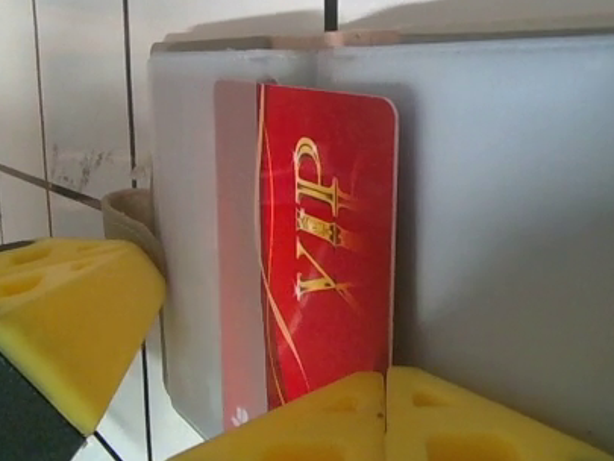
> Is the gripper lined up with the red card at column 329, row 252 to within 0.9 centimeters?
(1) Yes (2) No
2
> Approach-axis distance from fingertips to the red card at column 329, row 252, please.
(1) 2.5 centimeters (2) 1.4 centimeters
2
